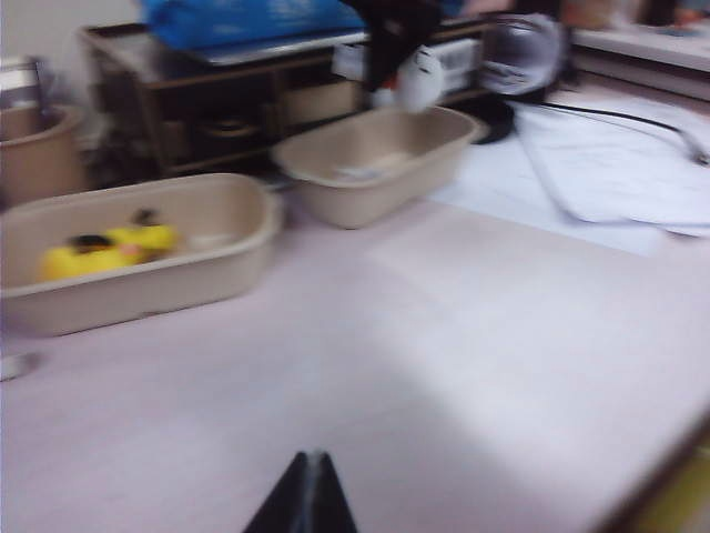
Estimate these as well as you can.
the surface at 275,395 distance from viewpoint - 270 mm.
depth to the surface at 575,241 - 384 mm.
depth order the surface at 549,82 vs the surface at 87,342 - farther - The surface at 549,82.
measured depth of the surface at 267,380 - 279 mm.
